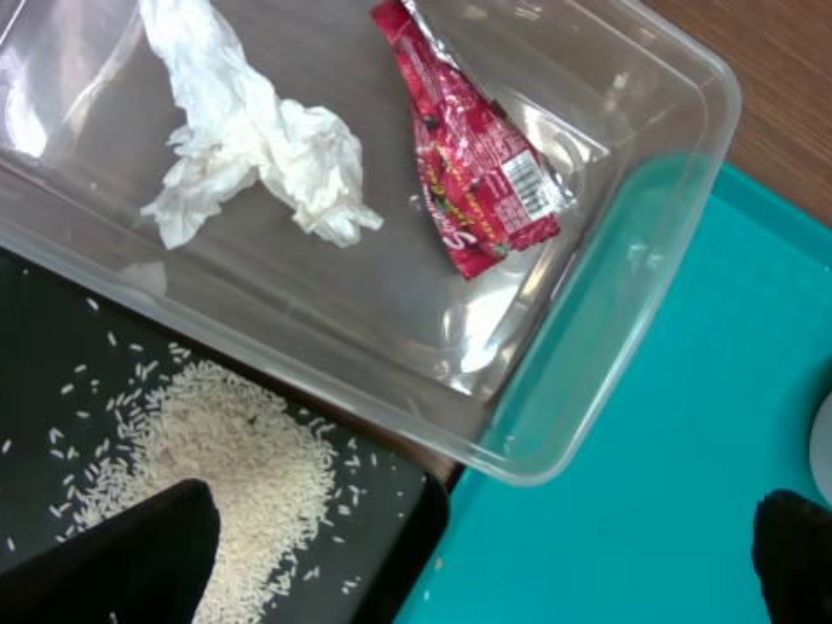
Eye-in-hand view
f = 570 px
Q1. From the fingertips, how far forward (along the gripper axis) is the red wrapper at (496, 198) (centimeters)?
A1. Roughly 21.1 cm.

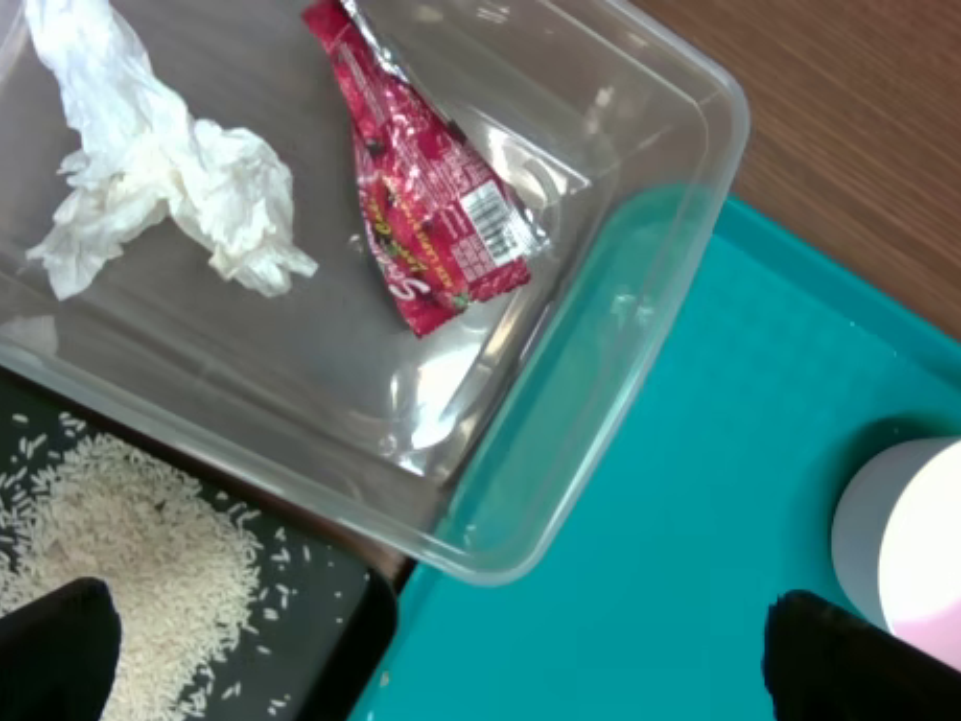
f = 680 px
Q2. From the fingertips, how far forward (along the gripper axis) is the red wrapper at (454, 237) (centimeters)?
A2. Roughly 21.1 cm.

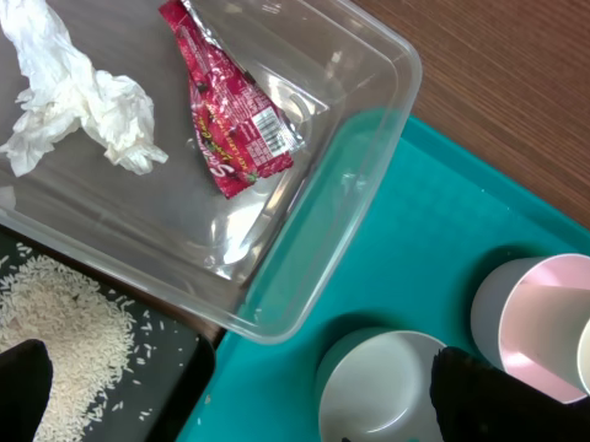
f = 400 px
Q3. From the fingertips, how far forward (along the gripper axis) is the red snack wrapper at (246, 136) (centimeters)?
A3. Roughly 21.1 cm.

